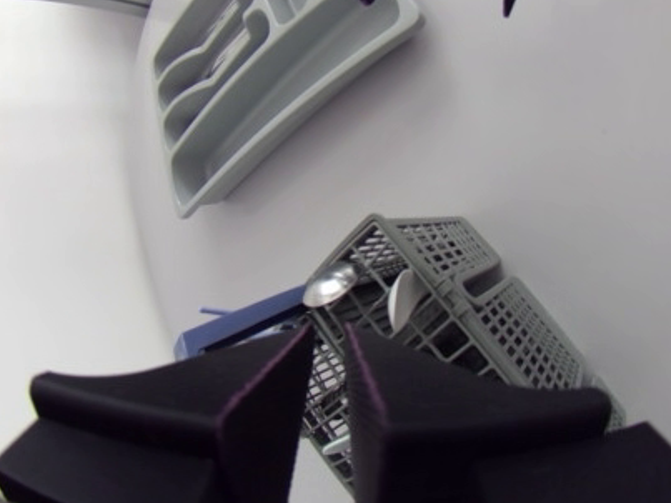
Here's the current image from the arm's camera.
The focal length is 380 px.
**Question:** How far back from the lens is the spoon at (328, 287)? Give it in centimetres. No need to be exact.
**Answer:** Depth: 18 centimetres.

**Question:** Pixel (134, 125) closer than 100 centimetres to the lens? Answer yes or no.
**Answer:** yes

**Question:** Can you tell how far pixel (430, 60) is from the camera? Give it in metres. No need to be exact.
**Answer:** Close to 0.27 metres.

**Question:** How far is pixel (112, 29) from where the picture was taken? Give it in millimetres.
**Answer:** It's roughly 832 millimetres from the lens.

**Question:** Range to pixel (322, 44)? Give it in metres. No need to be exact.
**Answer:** Pixel (322, 44) sits about 0.34 metres away.

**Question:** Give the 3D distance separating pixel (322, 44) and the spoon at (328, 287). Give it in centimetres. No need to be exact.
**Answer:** 27 centimetres

